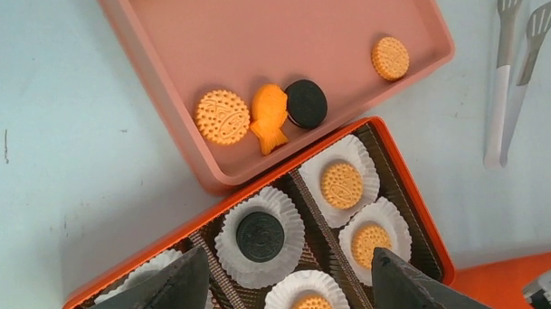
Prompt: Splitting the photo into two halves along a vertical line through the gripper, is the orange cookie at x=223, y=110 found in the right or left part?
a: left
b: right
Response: a

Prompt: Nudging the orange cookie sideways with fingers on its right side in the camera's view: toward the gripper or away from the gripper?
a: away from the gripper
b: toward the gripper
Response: a

